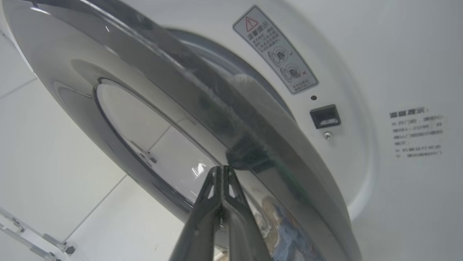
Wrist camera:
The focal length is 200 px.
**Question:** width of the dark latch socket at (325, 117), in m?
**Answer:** 0.022 meters

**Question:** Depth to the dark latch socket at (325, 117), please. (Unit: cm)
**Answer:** 17.5 centimeters

